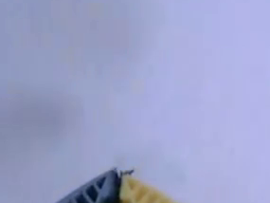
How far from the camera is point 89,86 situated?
0.548ft

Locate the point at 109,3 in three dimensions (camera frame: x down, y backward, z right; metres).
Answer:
(-0.037, -0.161, -0.010)

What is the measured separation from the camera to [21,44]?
0.17m

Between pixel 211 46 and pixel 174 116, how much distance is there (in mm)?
30

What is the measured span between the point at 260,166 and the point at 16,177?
0.10m

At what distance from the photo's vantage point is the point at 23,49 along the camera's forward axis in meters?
0.17

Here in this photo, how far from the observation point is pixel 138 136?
169 mm

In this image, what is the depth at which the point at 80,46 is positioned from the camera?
0.17 meters

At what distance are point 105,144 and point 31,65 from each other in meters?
0.04

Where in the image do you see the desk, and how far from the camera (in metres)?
(145,24), 0.161 metres

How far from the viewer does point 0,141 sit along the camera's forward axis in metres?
0.17

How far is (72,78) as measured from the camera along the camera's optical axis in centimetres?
16.7

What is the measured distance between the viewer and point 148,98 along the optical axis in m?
0.17

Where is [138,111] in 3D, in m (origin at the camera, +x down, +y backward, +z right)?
(0.004, -0.167, 0.002)
